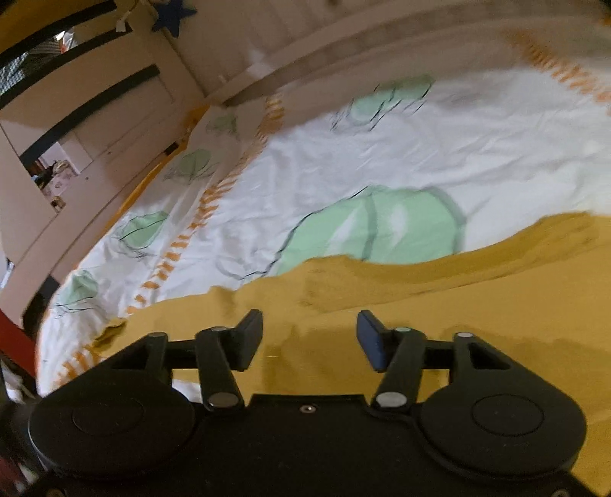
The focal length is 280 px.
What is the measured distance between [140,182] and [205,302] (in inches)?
27.45

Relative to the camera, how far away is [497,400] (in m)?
0.048

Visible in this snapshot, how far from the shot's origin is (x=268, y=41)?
0.832 meters

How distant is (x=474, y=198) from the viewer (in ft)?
0.757

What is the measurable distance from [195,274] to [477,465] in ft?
1.430

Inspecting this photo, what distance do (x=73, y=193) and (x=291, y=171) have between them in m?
0.772

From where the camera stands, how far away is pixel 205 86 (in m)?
1.055

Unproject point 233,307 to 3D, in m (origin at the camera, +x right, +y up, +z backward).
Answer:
(-0.087, -0.064, -0.314)

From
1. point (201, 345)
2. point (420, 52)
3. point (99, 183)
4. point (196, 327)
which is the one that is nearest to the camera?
point (201, 345)

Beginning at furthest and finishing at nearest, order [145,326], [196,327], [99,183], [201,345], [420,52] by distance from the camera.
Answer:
[99,183] → [420,52] → [145,326] → [196,327] → [201,345]

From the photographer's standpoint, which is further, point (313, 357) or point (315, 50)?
point (315, 50)

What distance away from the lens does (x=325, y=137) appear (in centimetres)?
56.4

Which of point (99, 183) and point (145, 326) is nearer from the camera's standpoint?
point (145, 326)

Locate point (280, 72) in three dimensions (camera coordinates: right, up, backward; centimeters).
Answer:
(-10.9, 66.9, -90.9)

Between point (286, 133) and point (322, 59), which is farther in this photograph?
point (322, 59)

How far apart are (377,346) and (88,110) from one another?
1.146 m

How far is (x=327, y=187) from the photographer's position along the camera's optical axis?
0.405m

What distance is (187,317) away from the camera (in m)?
0.335

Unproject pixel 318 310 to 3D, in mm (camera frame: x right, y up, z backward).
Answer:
(7, -53, -251)

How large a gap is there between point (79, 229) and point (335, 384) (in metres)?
0.936

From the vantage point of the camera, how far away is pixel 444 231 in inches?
9.23

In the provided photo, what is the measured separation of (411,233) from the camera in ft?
0.854

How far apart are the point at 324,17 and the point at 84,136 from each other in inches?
36.16
